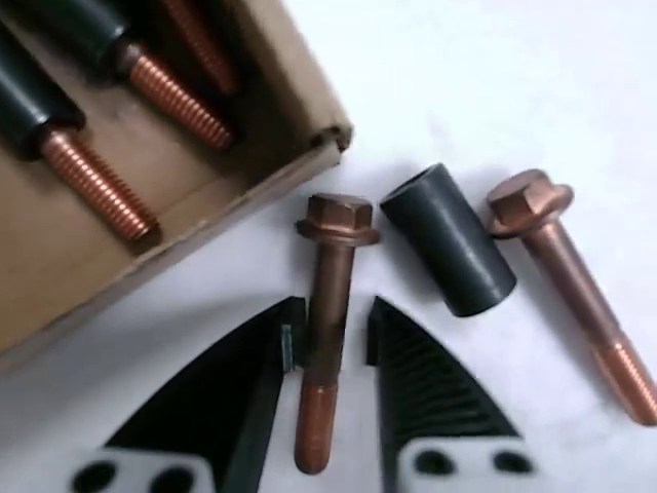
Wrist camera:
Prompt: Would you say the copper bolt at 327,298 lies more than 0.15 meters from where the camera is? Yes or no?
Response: No

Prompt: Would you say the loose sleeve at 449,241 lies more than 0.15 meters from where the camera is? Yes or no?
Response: No

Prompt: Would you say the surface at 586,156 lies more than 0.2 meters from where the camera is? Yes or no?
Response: No

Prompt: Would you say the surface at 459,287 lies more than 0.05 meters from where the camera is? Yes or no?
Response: Yes

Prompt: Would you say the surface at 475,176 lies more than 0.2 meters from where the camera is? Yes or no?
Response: No

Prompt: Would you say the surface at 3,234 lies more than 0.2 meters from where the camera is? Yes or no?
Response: No

